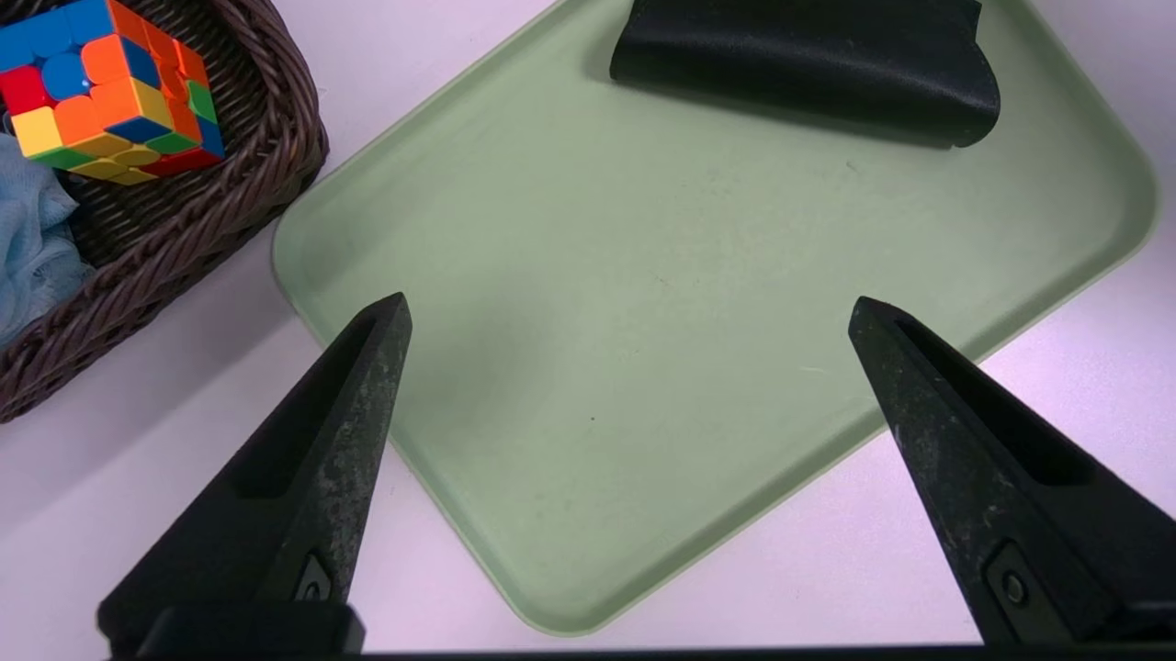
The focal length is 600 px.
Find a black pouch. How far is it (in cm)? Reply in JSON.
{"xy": [808, 64], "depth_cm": 26.4}
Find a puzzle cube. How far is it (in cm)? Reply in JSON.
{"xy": [109, 88], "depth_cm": 24.1}
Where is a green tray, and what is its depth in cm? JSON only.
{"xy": [642, 320], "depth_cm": 30.6}
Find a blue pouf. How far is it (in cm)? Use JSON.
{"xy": [28, 239], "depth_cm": 25.6}
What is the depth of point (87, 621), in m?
0.328
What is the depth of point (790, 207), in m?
0.301
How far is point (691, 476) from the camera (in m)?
0.305
